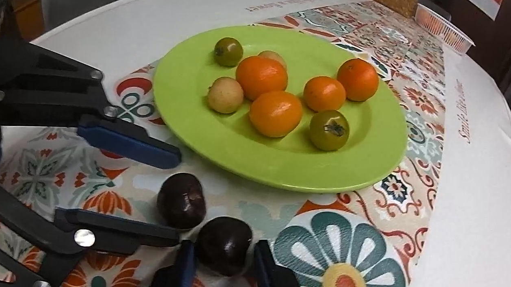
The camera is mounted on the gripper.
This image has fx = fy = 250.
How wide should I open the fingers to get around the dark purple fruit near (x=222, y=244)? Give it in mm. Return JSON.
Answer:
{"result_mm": 25}
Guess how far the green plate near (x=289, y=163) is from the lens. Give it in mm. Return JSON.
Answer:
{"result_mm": 146}
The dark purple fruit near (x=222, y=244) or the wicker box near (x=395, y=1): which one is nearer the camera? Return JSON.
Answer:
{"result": "dark purple fruit"}
